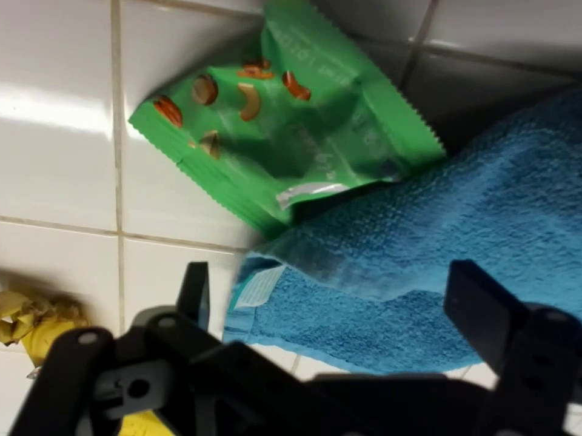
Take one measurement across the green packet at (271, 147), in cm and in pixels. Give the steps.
Physical span ≈ 8.4 cm
Edges: (211, 196), (374, 65)
Span in the image = √((374 − 211)² + (196 − 65)²) = 209 px
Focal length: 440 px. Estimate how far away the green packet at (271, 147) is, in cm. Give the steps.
Depth = focal length × physical span ÷ span in the image = 440 × 8.4 ÷ 209 = 17.7 cm
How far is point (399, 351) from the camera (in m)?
0.242
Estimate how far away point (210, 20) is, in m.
0.162
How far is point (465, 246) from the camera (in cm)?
18.6
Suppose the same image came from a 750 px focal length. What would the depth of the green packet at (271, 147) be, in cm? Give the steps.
Depth = focal length × physical span ÷ span in the image = 750 × 8.4 ÷ 209 = 30.1 cm
